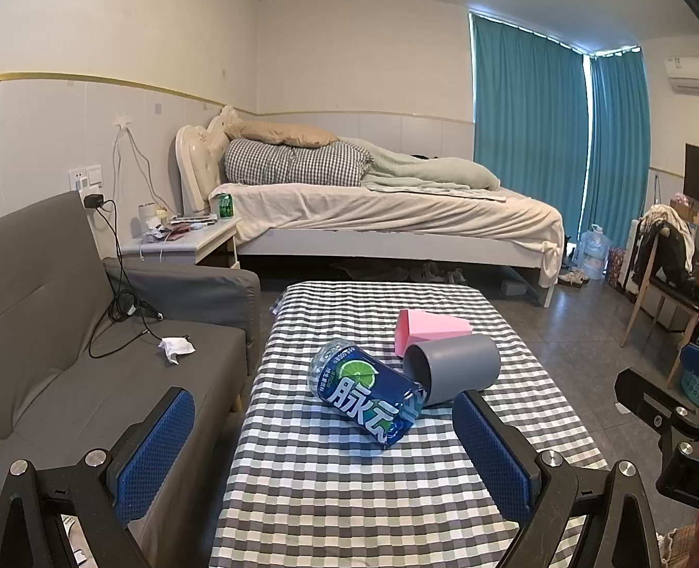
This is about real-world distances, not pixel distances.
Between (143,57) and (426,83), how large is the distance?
8.080ft

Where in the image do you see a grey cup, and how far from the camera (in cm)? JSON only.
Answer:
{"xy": [455, 366], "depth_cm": 30.4}

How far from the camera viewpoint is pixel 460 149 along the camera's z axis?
9.033 ft

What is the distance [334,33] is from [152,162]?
2287 millimetres

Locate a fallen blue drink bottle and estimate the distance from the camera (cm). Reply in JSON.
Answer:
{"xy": [364, 399], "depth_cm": 27.0}

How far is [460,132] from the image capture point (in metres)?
2.70

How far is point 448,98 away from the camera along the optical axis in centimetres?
257.8

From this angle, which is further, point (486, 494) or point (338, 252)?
point (338, 252)

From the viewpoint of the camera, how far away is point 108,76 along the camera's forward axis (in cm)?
76.4

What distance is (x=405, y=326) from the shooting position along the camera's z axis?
40.1 cm

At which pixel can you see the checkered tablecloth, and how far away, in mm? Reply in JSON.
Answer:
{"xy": [334, 488], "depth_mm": 230}

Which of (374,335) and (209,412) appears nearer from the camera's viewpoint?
(374,335)

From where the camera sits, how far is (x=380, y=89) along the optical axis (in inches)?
100.38

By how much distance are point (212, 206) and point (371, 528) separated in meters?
1.59

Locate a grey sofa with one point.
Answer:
[51, 360]

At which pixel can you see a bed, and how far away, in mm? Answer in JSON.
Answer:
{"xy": [385, 207], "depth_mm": 1526}

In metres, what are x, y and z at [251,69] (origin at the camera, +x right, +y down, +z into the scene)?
(-0.830, -1.975, 2.294)

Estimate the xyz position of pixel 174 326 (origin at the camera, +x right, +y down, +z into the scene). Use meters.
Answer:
(-0.506, 0.119, 0.811)

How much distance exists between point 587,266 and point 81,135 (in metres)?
3.42

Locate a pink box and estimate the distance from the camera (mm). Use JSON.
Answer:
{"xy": [428, 327], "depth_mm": 386}

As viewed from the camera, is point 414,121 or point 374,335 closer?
point 374,335

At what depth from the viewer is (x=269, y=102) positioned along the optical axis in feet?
8.40

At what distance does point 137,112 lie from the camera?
1004 mm
